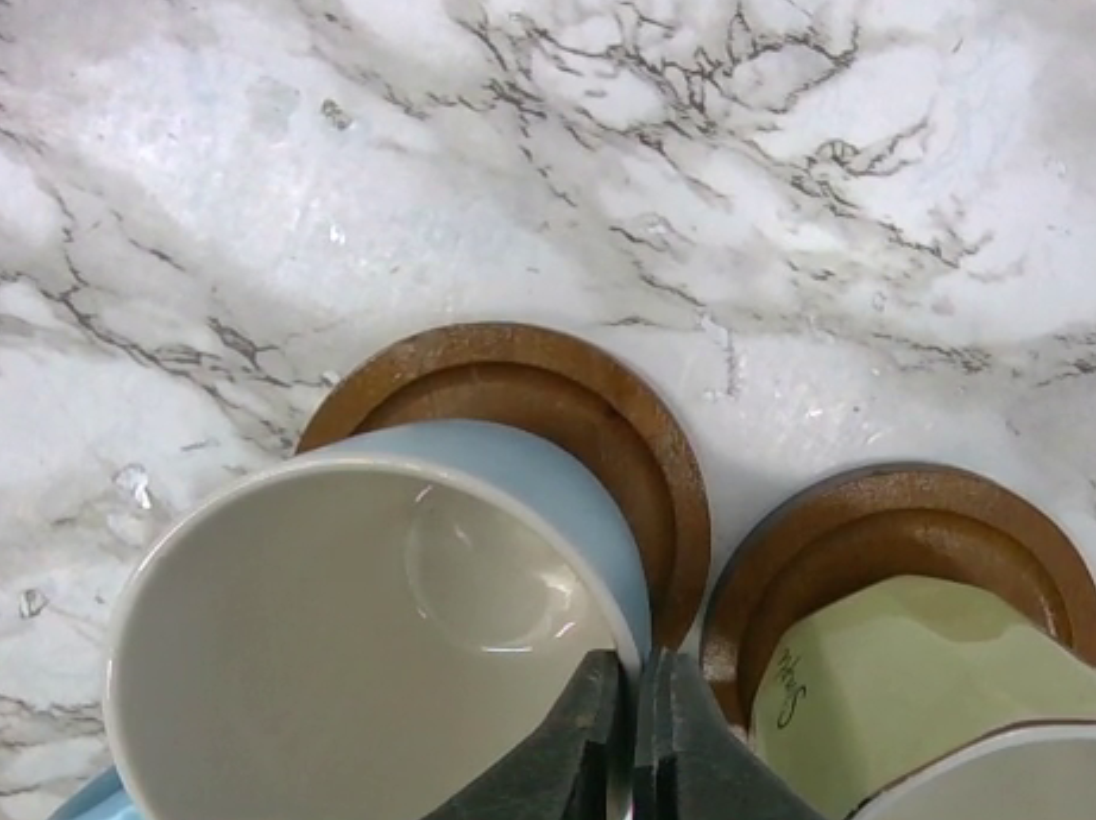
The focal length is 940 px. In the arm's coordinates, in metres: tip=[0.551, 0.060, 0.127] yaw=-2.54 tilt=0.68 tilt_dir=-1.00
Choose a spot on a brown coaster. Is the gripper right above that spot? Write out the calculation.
Brown coaster: pixel (543, 381)
Spot straight below the gripper: (639, 547)
Gap right in the picture ≈ -0.024 m
Gap up in the picture ≈ 0.042 m
Picture right, in the arm's axes = (cos(yaw), sin(yaw)) = (cos(-2.54), sin(-2.54)) = (-0.824, -0.566)
Picture up, in the arm's axes = (-sin(yaw), cos(yaw)) = (0.566, -0.824)
Move = gap right × picture right + gap up × picture up = -0.024 × (-0.824, -0.566) + 0.042 × (0.566, -0.824) = (0.044, -0.021) m
Goal = tip + move = (0.551, 0.060) + (0.044, -0.021) = (0.595, 0.039) m
Length of the move = √(0.044² + (-0.021)²) = 0.049 m
Lined up (within 0.02 m)? 0.049 ≥ 0.02, so no
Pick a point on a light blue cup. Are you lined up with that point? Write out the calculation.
Light blue cup: pixel (374, 612)
Spot straight below the gripper: (639, 547)
Gap right in the picture ≈ -0.063 m
Gap up in the picture ≈ -0.010 m
Picture right, in the arm's axes = (cos(yaw), sin(yaw)) = (cos(-2.54), sin(-2.54)) = (-0.824, -0.566)
Picture up, in the arm's axes = (-sin(yaw), cos(yaw)) = (0.566, -0.824)
Move = gap right × picture right + gap up × picture up = -0.063 × (-0.824, -0.566) + (-0.010) × (0.566, -0.824) = (0.046, 0.044) m
Goal = tip + move = (0.551, 0.060) + (0.046, 0.044) = (0.597, 0.104) m
Length of the move = √(0.046² + 0.044²) = 0.064 m
Lined up (within 0.02 m)? 0.064 ≥ 0.02, so no
